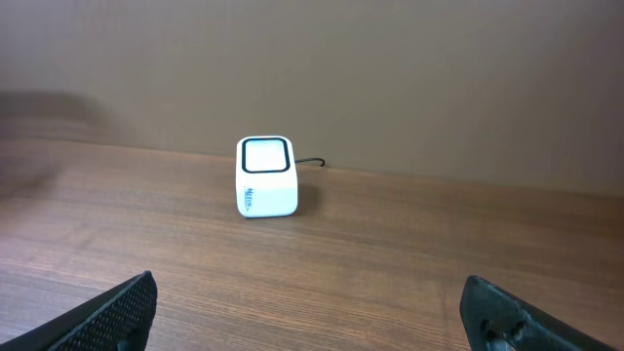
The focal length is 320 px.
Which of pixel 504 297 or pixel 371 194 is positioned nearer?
pixel 504 297

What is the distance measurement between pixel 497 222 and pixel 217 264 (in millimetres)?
412

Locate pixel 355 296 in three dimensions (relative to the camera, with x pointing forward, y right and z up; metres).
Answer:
(0.342, 0.051, -0.132)

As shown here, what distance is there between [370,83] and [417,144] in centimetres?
14.6

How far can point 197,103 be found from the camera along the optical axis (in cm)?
65.4

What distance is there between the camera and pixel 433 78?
541 millimetres

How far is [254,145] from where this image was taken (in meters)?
0.516

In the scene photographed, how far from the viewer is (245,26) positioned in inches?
22.33

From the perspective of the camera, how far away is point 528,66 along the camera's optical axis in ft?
1.651

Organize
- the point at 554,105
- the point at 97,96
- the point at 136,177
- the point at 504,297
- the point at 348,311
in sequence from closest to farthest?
the point at 504,297 < the point at 348,311 < the point at 554,105 < the point at 136,177 < the point at 97,96

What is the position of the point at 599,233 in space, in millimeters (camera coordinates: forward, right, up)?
(459, 426, -87)

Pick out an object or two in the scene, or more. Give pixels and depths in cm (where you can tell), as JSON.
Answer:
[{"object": "thin cable", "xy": [311, 159]}, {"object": "scanner", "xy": [265, 175], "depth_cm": 46.5}]

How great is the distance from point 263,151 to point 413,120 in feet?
0.924

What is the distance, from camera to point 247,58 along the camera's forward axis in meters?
0.592

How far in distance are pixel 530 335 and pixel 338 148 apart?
57.5 cm

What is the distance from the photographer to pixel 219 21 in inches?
22.55

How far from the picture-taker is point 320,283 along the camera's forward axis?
14.12 inches

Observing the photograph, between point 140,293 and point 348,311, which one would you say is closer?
point 140,293
